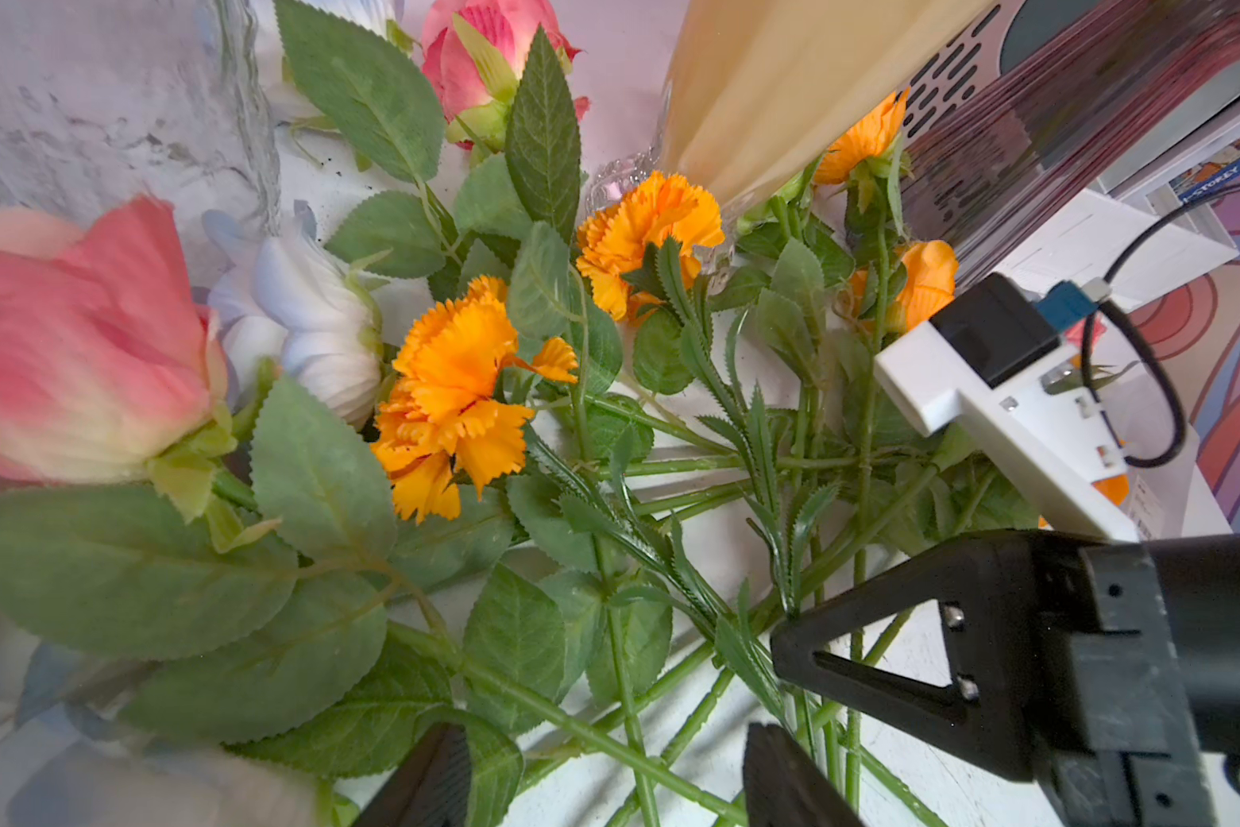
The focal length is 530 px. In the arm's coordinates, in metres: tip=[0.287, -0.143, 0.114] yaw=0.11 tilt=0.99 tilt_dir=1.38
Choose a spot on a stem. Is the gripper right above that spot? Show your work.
Stem: pixel (433, 647)
Going straight down, the gripper lands at: (506, 747)
Gap right in the picture ≈ -0.024 m
Gap up in the picture ≈ 0.024 m
Picture right, in the arm's axes = (cos(yaw), sin(yaw)) = (cos(0.11), sin(0.11)) = (0.994, 0.110)
Picture up, in the arm's axes = (-sin(yaw), cos(yaw)) = (-0.110, 0.994)
Move = gap right × picture right + gap up × picture up = -0.024 × (0.994, 0.110) + 0.024 × (-0.110, 0.994) = (-0.026, 0.021) m
Goal = tip + move = (0.287, -0.143) + (-0.026, 0.021) = (0.261, -0.122) m
Length of the move = √((-0.026)² + 0.021²) = 0.033 m
Lined up (within 0.02 m)? 0.033 ≥ 0.02, so no
